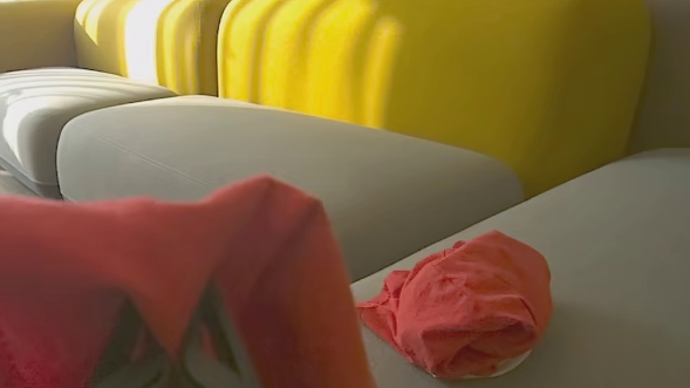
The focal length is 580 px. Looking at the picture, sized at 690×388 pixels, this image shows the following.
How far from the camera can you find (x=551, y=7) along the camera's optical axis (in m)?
1.210

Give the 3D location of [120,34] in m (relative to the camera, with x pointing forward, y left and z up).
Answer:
(2.329, 0.949, 0.692)

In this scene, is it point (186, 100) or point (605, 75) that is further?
point (186, 100)

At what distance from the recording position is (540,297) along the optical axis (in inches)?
22.03

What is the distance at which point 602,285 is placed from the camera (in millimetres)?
707

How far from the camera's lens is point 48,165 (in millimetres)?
1701

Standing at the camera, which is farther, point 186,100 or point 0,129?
point 0,129

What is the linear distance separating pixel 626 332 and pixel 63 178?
4.805 feet

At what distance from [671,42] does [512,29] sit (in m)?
0.333

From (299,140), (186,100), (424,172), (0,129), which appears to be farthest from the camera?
(0,129)

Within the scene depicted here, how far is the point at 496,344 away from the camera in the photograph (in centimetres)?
52.3

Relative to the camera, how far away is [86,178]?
1463 mm

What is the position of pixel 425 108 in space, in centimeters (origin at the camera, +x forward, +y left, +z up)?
(137.1, -16.7, 18.9)

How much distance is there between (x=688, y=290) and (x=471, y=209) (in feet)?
1.431

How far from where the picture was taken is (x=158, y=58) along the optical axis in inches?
83.84

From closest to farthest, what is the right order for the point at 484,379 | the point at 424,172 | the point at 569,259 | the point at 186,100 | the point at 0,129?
the point at 484,379 → the point at 569,259 → the point at 424,172 → the point at 186,100 → the point at 0,129

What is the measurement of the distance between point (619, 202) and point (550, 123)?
320mm

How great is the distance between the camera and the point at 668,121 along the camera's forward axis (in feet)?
4.484

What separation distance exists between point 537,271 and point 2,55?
8.897 ft

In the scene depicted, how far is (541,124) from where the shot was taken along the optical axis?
1.236 metres

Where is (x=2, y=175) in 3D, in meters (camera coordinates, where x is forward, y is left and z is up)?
(2.104, 1.389, 0.086)

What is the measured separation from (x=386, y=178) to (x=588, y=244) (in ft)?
1.153
